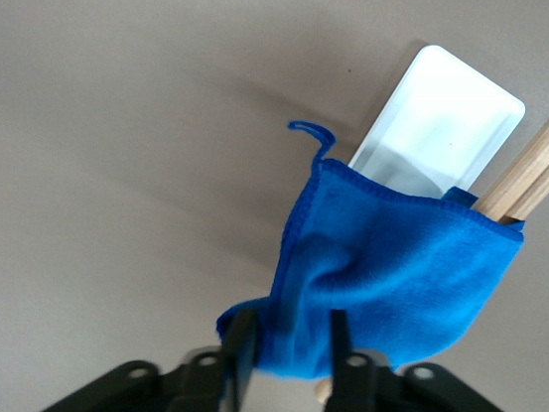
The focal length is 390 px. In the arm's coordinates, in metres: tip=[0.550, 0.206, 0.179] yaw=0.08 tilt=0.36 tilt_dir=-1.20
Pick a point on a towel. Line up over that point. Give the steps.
Towel: pixel (413, 266)
Going straight down, the gripper lands at: (291, 347)
Error right in the picture ≈ 0.058 m
Error up in the picture ≈ 0.022 m
Picture right, in the arm's axes = (cos(yaw), sin(yaw)) = (cos(0.08), sin(0.08)) = (0.997, 0.080)
Picture up, in the arm's axes = (-sin(yaw), cos(yaw)) = (-0.080, 0.997)
Move = error right · picture right + error up · picture up = 0.058 · (0.997, 0.080) + 0.022 · (-0.080, 0.997) = (0.056, 0.027) m
New position = tip + move = (0.550, 0.206) + (0.056, 0.027) = (0.606, 0.233) m
Distance to move = √(0.056² + 0.027²) = 0.062 m
Lined up before the move (within 0.02 m)? 0.062 ≥ 0.02, so no
